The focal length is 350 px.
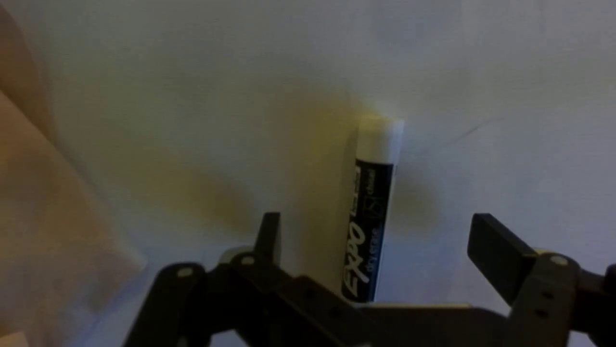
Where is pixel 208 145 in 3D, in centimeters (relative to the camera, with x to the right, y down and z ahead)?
(-4.6, -1.4, 16.0)

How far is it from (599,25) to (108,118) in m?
0.219

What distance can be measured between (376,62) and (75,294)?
0.570 ft

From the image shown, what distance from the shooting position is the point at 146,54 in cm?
14.9

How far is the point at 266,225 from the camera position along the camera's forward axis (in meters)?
0.141

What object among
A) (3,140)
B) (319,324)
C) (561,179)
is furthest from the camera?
(561,179)

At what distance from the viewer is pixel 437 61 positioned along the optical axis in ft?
0.510

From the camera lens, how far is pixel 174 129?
15.7cm

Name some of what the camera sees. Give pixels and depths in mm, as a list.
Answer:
- slim white-and-black dry-erase marker (371, 212): 153 mm

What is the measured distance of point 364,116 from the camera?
0.525 feet

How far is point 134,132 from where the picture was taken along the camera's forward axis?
15.6 centimetres

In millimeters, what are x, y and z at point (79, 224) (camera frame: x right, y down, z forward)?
(-104, 22, 160)

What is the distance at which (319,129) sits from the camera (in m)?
0.161

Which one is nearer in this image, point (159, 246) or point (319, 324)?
point (319, 324)

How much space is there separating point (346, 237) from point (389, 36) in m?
0.094

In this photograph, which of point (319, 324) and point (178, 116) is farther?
point (178, 116)

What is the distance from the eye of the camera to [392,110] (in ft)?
0.525

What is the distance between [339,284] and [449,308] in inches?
3.55
